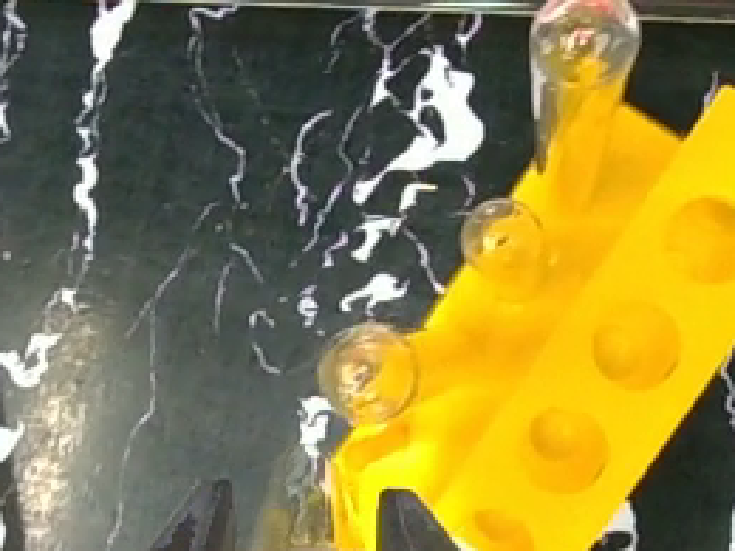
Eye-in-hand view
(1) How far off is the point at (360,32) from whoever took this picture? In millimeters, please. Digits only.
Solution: 390
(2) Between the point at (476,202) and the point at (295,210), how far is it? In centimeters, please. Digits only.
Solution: 6.2
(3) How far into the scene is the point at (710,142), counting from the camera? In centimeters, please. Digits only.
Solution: 28.2
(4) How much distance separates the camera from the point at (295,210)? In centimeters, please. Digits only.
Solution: 38.9
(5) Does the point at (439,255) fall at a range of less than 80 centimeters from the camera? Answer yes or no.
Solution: yes
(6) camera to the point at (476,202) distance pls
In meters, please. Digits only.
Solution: 0.380
